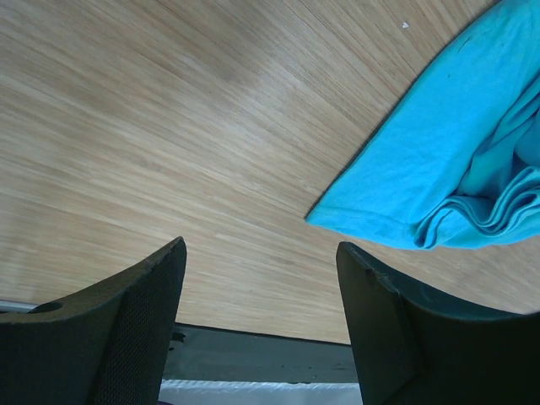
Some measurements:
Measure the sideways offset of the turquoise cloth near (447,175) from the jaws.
Right by 14.9 cm
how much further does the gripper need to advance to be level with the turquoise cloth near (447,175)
10.7 cm
